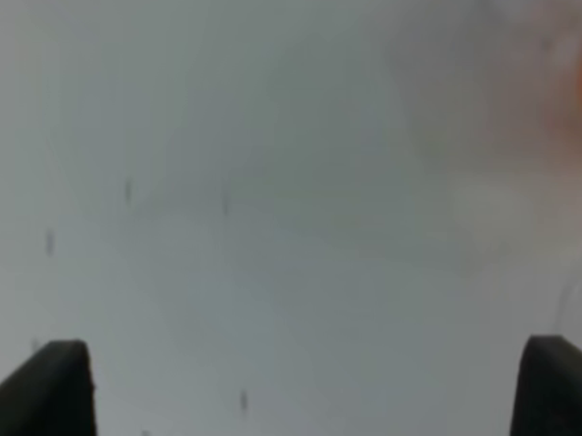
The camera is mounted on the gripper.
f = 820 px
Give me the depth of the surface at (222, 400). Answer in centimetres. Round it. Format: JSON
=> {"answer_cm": 25}
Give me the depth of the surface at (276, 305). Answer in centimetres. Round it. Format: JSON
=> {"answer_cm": 26}
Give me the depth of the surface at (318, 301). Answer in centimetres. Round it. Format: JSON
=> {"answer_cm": 26}
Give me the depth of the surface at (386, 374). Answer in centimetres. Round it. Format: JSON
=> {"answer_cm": 26}
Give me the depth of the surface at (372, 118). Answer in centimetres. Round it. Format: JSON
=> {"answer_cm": 27}
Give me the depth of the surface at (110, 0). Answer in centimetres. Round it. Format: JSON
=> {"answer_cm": 26}
